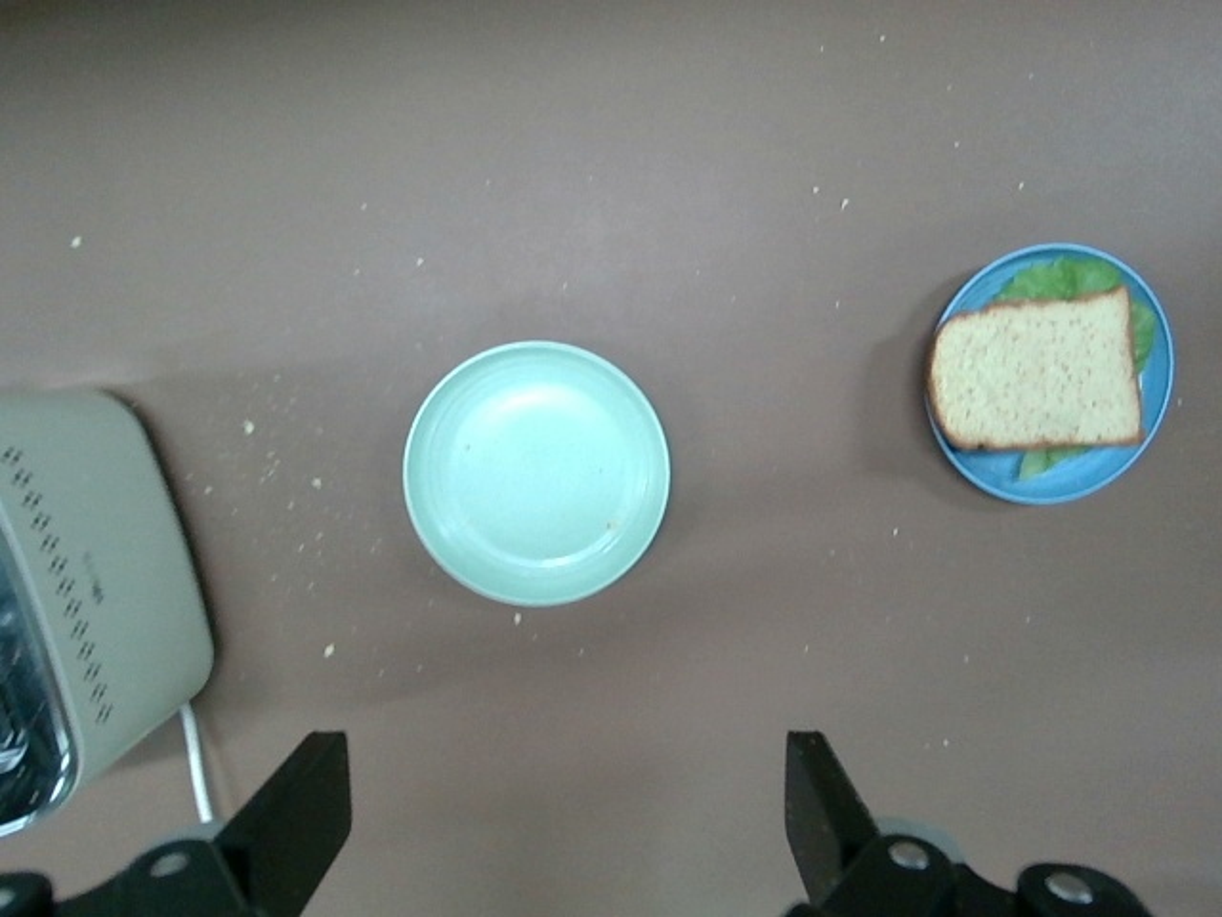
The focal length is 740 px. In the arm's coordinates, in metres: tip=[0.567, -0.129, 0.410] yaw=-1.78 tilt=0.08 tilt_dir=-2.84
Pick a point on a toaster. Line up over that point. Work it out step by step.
Toaster: pixel (84, 572)
Where the gripper would land: (583, 463)
Offset right in the image ~ -0.299 m
Offset up in the image ~ -0.038 m
Image right, in the arm's axes = (cos(yaw), sin(yaw)) = (cos(-1.78), sin(-1.78)) = (-0.208, -0.978)
Image up, in the arm's axes = (-sin(yaw), cos(yaw)) = (0.978, -0.208)
Move = offset right * image right + offset up * image up = -0.299 * (-0.208, -0.978) + (-0.038) * (0.978, -0.208) = (0.025, 0.300) m
Target = tip + move = (0.567, -0.129) + (0.025, 0.300) = (0.592, 0.171) m
Distance to move = sqrt(0.025**2 + 0.300**2) = 0.301 m
Lined up before moving (within 0.02 m)? 0.301 >= 0.02, so no
